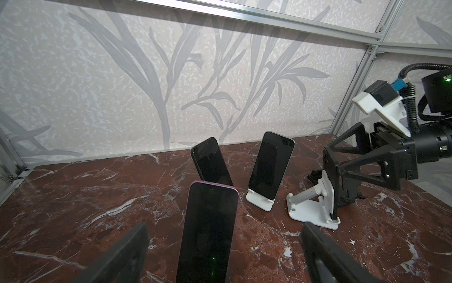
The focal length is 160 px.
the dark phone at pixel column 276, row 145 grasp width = 69mm
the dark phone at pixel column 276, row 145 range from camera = 361mm
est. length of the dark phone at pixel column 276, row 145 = 143mm
